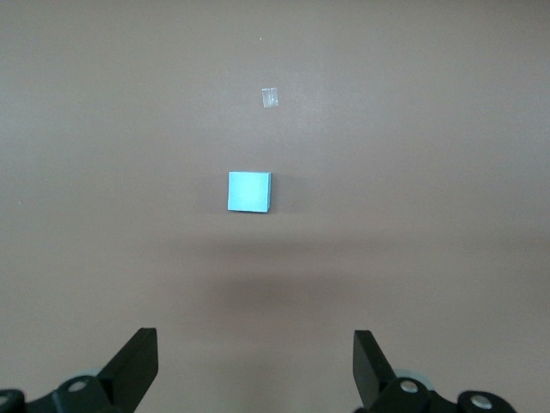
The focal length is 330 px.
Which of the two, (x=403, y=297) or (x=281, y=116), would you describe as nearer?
(x=281, y=116)

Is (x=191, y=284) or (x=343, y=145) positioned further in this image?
(x=191, y=284)

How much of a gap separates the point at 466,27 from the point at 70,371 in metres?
0.915

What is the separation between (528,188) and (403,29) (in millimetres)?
333

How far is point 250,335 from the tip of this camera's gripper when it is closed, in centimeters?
47.3

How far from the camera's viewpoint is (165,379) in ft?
2.041

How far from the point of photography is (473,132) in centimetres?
54.2

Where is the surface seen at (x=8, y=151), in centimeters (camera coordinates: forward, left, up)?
(56.7, 46.2, 10.0)

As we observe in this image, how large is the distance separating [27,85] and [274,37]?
41.8 cm

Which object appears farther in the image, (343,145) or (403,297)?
(403,297)

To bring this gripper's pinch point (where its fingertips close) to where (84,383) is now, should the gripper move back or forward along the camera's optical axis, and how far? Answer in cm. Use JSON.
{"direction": "back", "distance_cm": 5.7}

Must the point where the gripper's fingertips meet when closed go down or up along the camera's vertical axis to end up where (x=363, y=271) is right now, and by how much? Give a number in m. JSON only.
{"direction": "down", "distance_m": 0.045}

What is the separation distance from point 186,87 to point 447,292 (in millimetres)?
569

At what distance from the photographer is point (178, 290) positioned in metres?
0.596

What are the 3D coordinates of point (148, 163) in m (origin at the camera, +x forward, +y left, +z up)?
(0.563, 0.220, 0.080)

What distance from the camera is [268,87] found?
0.540 meters

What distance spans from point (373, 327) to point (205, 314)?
0.303 m

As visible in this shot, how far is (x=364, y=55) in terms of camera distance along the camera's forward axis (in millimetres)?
529

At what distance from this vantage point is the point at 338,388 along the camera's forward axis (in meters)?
0.616

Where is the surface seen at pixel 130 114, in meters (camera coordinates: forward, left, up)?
(0.552, 0.246, 0.160)

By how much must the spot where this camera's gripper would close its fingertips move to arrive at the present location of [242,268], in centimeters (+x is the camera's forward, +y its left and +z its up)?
(42.3, 5.1, -4.1)

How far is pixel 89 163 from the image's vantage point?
0.566 m

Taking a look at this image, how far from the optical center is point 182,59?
53.7 cm

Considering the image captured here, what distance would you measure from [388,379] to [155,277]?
54.8 centimetres

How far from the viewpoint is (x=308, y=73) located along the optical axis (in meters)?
0.535
